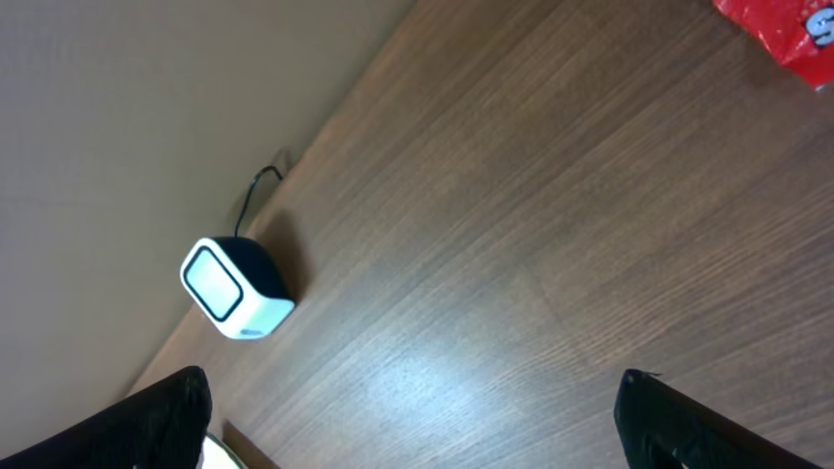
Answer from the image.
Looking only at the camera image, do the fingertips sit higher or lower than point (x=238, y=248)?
Lower
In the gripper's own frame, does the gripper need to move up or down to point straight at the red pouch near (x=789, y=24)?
Up
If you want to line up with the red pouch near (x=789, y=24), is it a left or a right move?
Right
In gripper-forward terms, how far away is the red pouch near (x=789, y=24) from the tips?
0.217 m
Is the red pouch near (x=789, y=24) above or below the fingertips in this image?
Above
